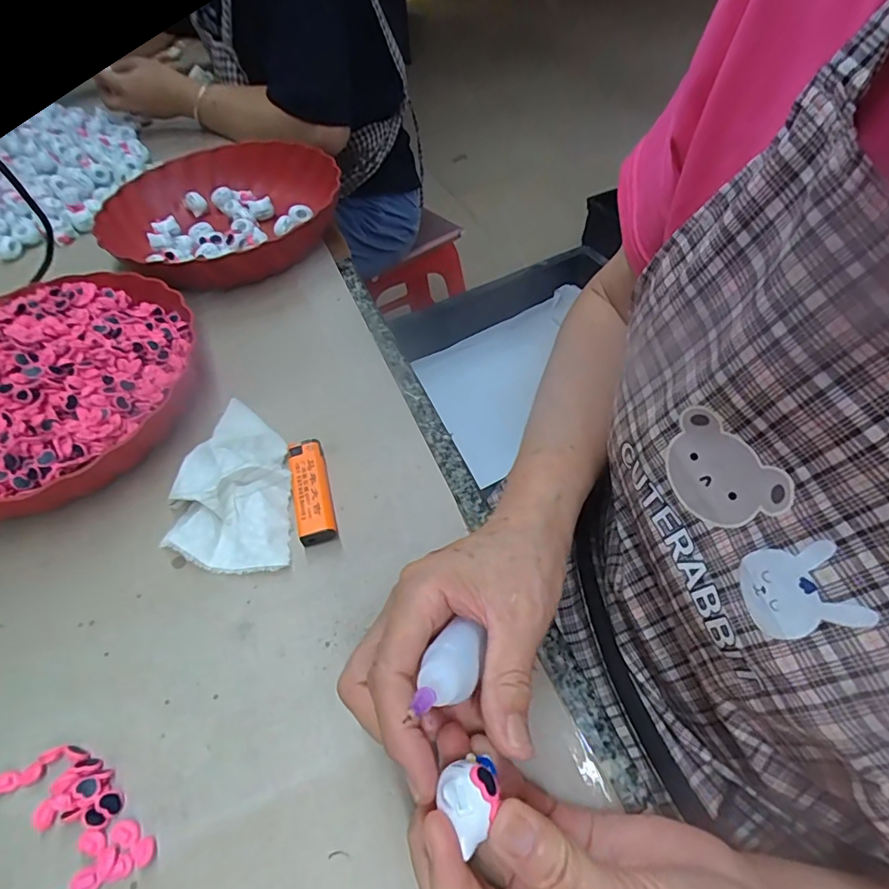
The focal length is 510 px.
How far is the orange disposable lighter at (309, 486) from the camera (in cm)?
34.8
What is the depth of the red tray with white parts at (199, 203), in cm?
53.9
